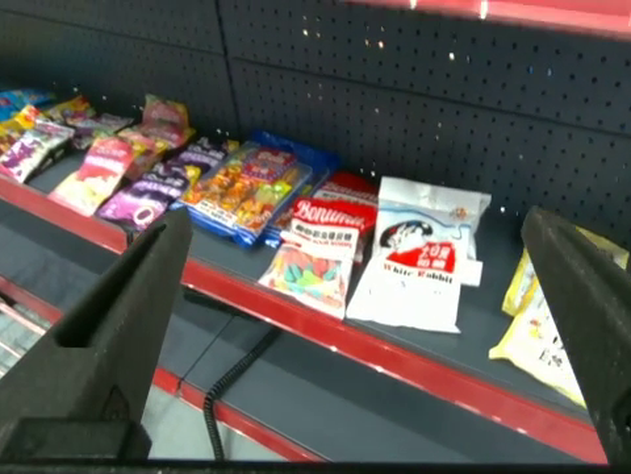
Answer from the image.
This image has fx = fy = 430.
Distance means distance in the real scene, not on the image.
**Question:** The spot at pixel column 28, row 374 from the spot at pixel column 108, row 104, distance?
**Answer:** 106.7 centimeters

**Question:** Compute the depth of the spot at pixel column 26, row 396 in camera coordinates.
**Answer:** 6.9 centimeters

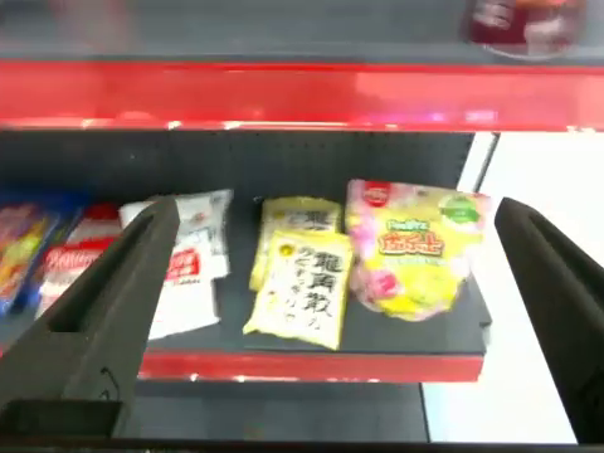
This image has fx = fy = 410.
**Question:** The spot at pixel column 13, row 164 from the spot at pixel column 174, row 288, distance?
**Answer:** 38.8 centimeters

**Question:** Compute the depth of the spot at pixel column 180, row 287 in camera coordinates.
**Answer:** 60.9 centimeters

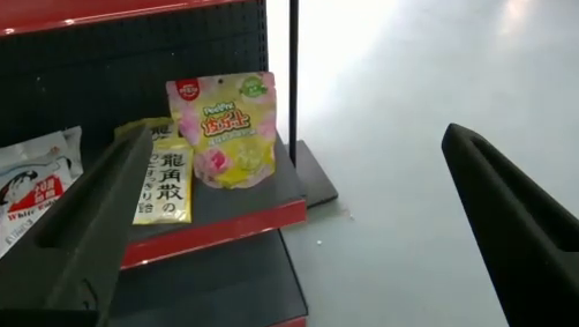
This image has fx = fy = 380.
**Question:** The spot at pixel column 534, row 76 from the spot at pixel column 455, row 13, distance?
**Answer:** 61.3 centimeters

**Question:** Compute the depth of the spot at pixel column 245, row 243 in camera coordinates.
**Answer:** 107.2 centimeters

